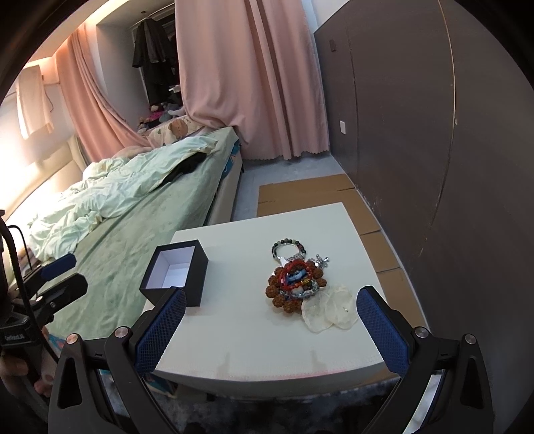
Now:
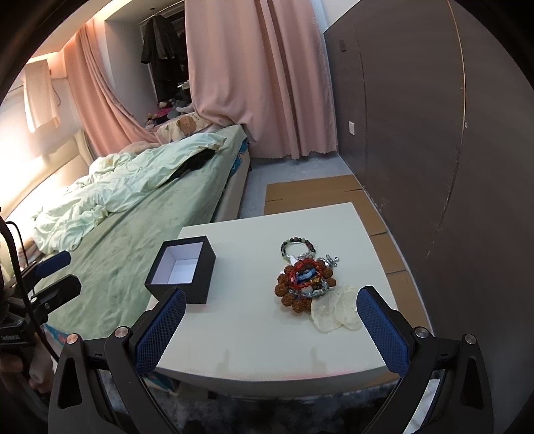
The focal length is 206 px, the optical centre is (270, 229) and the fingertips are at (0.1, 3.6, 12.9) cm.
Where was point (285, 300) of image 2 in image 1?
[276, 302]
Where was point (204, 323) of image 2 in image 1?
[200, 326]
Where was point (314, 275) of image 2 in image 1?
[304, 276]
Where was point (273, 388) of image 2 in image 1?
[271, 388]
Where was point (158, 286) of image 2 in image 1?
[152, 290]
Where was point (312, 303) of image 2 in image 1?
[303, 304]
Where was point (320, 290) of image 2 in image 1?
[310, 290]
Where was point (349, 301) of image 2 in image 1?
[339, 301]
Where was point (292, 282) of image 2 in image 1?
[282, 283]
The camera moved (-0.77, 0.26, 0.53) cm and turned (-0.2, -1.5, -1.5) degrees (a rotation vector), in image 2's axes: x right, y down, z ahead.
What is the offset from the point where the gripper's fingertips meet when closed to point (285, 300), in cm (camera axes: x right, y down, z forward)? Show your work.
Match in image 1: (276, 302)
Lens distortion: small
Without the rotation = (276, 302) rotated by (0.2, 1.5, 1.5) degrees = (279, 301)
Shift in x = 279 − 285 = -6 px, too small to triangulate
Estimated depth ≈ 27.2 cm
Right of the camera ≈ 2.2 cm
Down from the camera ≈ 9.8 cm
Offset = (right, down, depth) − fingertips = (2.2, 9.8, 27.2) − (0.1, 3.6, 12.9) = (2.1, 6.2, 14.3) cm
Between the fingers? no
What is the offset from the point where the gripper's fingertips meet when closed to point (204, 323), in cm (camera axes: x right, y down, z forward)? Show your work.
Match in image 1: (200, 326)
Lens distortion: too large to triangulate
Estimated depth ≈ 29.4 cm
Right of the camera ≈ -10.5 cm
Down from the camera ≈ 15.1 cm
Offset = (right, down, depth) − fingertips = (-10.5, 15.1, 29.4) − (0.1, 3.6, 12.9) = (-10.6, 11.5, 16.5) cm
Between the fingers? no
